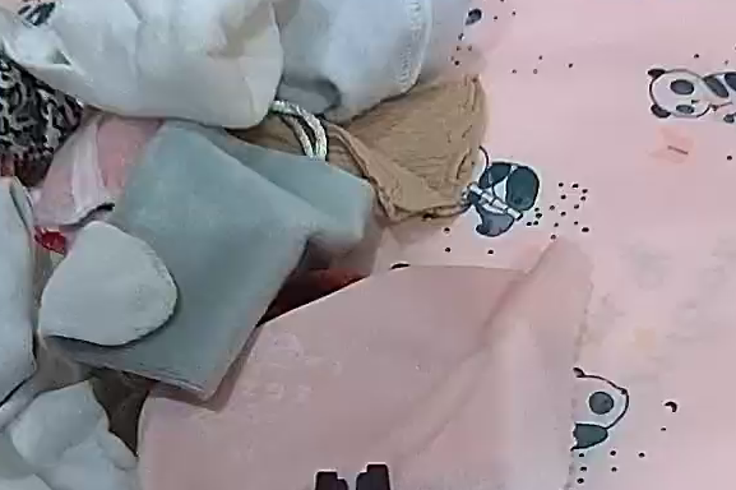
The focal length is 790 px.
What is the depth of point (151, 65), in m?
0.17
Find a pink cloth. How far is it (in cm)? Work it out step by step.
Location: (438, 369)
Edges: (139, 449), (570, 417)
Span in pixels = sqrt((570 - 139)**2 + (449 - 417)**2) = 432 px
Real span ~ 8.3 cm
Depth = focal length * real span / span in pixels = 790 * 8.3 / 432 = 15.2 cm
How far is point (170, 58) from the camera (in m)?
0.16
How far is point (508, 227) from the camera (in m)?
0.20
